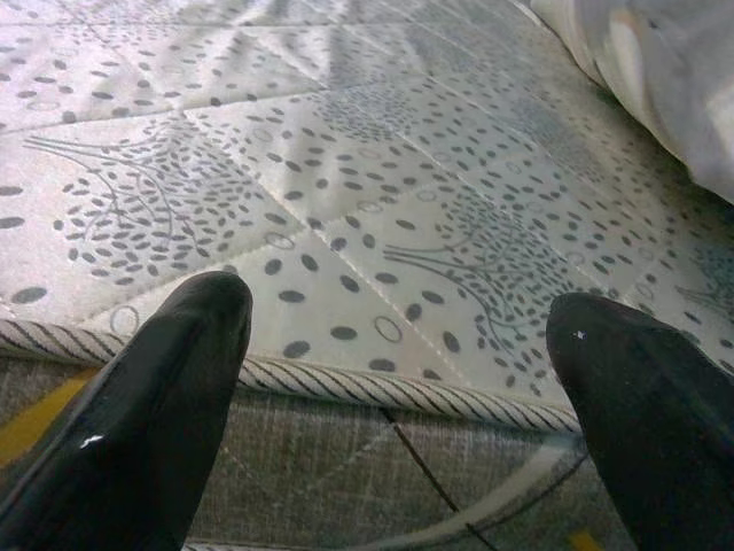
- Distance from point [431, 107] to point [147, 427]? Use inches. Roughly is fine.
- ~12 in
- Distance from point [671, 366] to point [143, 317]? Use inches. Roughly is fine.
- ~5 in
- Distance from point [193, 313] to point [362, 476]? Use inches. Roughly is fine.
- ~4 in
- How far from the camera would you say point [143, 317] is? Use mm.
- ~143 mm
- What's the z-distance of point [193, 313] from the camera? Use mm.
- ~78 mm
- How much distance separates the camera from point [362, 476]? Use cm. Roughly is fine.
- ~15 cm
